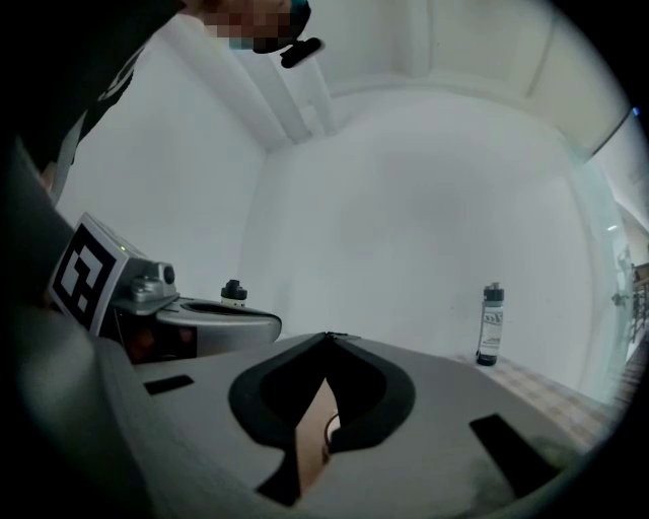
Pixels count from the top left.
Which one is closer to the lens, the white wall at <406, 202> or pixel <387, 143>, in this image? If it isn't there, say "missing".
the white wall at <406, 202>
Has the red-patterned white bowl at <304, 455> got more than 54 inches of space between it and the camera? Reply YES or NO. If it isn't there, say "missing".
missing
